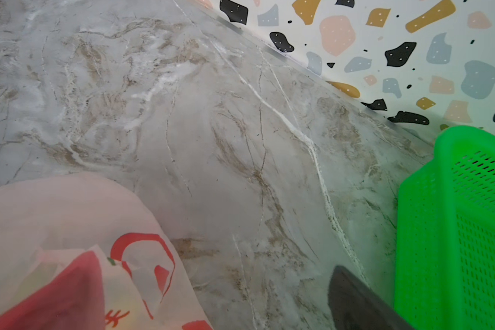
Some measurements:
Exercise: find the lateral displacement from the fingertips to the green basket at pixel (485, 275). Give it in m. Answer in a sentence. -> The sideways correction needed to align the end effector with the green basket at pixel (485, 275) is 0.359m to the right.
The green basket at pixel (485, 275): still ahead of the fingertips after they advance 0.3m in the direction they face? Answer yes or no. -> no
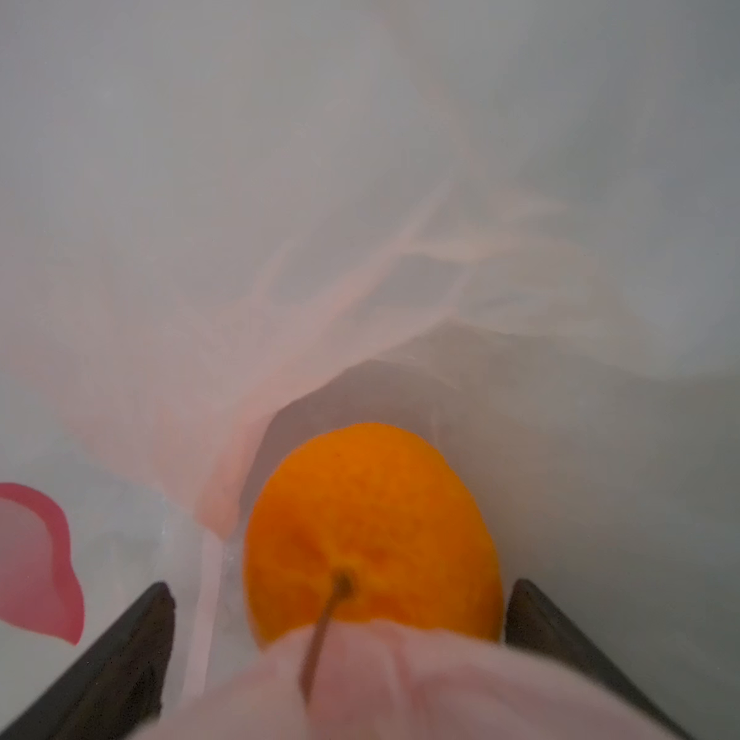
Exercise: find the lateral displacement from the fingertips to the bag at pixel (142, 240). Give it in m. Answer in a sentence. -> The sideways correction needed to align the end effector with the bag at pixel (142, 240) is 0.099m to the left.
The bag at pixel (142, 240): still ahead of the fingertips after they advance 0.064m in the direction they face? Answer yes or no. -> yes
